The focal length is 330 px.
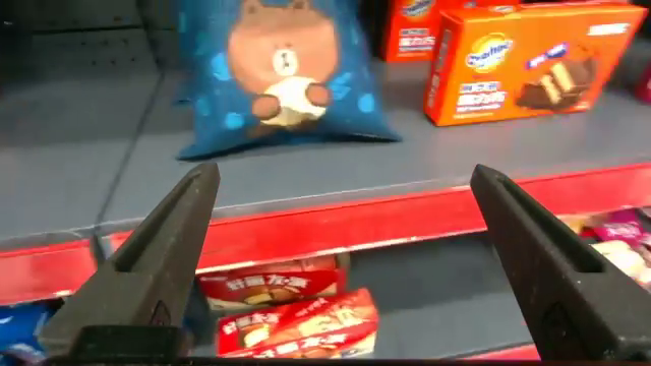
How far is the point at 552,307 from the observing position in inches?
3.11

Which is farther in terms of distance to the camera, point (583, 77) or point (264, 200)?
point (583, 77)

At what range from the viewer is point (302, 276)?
584 mm

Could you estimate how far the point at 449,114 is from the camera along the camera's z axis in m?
0.326

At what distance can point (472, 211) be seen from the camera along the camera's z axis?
0.276 m

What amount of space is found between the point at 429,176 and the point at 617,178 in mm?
170

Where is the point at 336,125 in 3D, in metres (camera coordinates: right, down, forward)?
(0.010, -0.048, 0.283)

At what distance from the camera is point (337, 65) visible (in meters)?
0.264

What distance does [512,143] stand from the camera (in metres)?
0.310

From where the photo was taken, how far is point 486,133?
325mm

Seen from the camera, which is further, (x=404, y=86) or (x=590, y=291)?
(x=404, y=86)

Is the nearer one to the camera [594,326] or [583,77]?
[594,326]

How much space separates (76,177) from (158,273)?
10.94 inches

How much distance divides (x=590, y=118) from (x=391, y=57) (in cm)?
24.8

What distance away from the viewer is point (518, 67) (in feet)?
1.009

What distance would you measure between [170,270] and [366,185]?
202mm

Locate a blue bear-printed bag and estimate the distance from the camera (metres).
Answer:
(280, 71), 0.254 metres

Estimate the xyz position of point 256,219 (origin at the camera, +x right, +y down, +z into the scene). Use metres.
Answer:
(-0.050, 0.028, 0.250)
